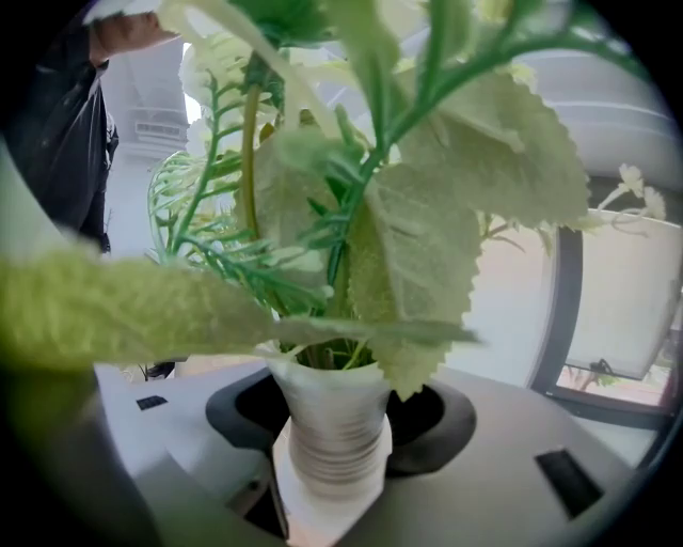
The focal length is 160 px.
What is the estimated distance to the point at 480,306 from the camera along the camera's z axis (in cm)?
58.4
